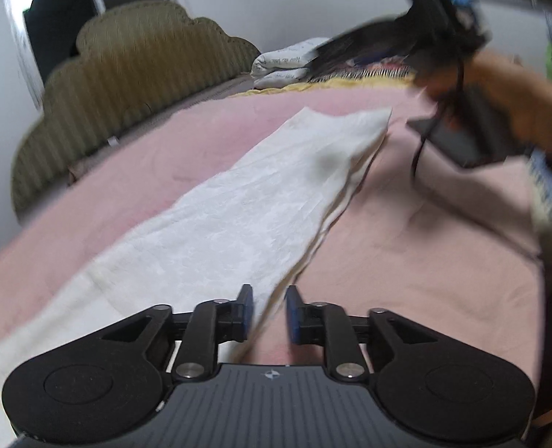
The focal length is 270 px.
<question>Judging by depth only, is point (326,319) nearer to the viewer than the pink blanket @ (402,245)?</question>
<answer>Yep</answer>
<question>Tell me the distance from the viewpoint to point (294,277). A rough figure will do.</question>
<answer>183 millimetres</answer>
<question>Camera-to-point (121,57) range? A rough figure will do.</question>
<answer>1094 millimetres</answer>
